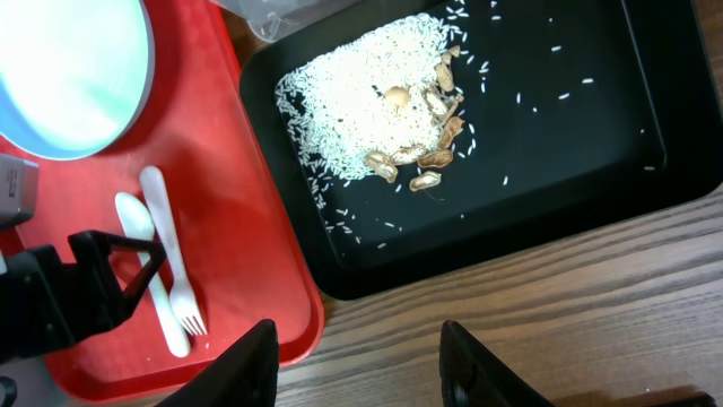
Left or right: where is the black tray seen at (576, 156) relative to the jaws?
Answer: right
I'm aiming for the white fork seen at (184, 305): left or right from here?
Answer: left
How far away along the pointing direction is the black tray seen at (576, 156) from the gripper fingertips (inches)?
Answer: 7
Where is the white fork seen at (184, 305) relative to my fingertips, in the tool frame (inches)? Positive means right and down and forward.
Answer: -6, 6, 7
